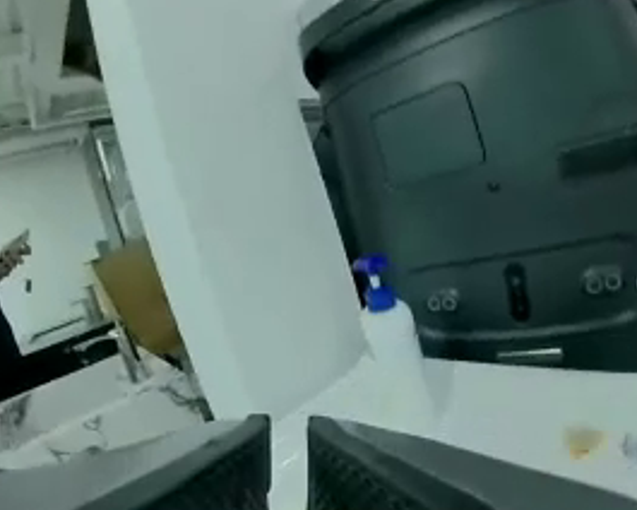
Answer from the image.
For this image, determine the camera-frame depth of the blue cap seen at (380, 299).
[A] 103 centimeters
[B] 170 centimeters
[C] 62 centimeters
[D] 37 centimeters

D

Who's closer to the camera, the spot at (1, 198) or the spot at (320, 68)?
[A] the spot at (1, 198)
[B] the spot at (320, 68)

B

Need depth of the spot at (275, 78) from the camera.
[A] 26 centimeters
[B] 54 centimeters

B

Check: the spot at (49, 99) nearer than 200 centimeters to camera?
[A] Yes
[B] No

B

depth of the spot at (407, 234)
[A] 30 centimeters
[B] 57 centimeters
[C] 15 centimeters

B

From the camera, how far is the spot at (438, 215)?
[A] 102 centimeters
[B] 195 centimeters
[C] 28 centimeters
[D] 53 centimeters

D

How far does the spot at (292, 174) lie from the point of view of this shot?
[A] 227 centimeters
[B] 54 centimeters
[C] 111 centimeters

B

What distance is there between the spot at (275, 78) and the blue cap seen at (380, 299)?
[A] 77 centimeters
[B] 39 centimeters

B

